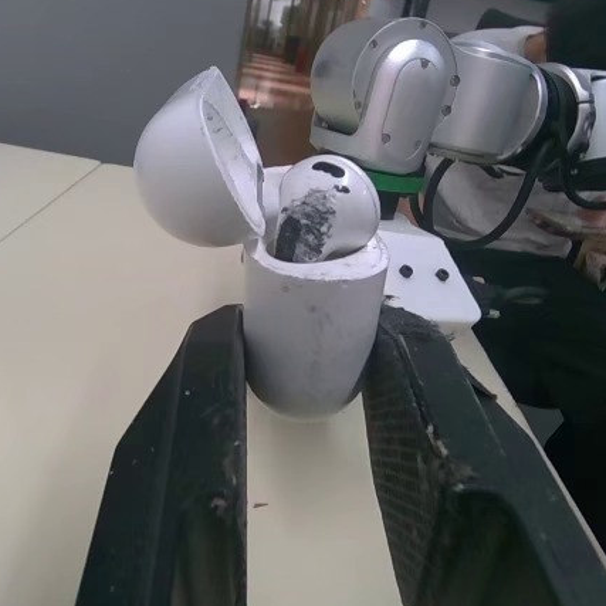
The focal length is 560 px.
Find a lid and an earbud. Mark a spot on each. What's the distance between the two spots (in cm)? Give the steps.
Lid: at (197, 166), depth ≈ 7.3 cm
Earbud: at (328, 196), depth ≈ 7.8 cm
Gap in the image plane ≈ 1.8 cm
Depth gap = 7.8 - 7.3 = 0.5 cm
Straight-line distance = √(gap in the image plane² + depth gap²) = √(1.8² + 0.5²) = 1.9 cm
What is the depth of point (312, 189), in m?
0.078
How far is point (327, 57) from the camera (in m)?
0.284
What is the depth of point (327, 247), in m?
0.077
